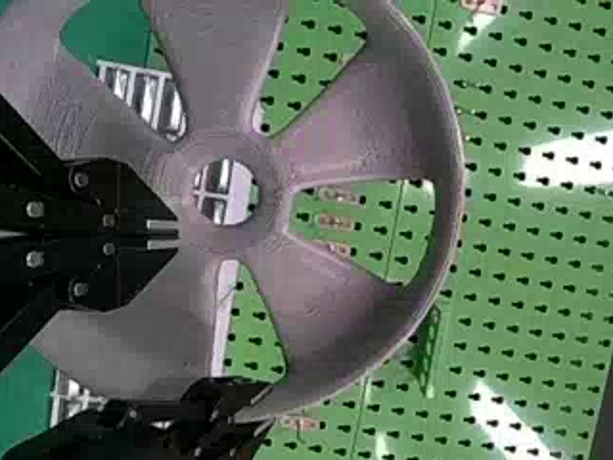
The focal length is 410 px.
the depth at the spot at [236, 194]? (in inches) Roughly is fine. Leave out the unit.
26
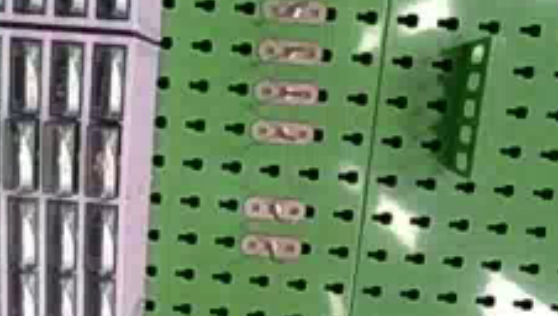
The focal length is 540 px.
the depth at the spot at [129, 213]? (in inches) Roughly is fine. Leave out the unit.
22
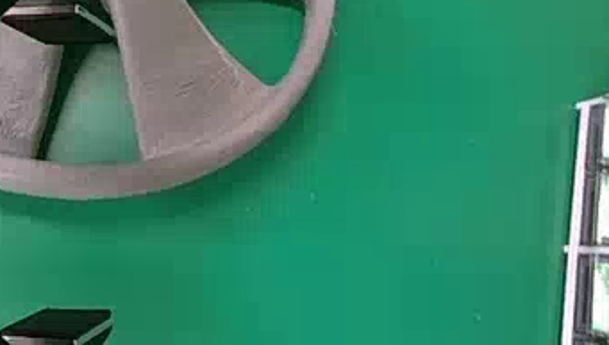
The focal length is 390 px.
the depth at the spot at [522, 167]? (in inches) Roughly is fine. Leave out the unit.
15
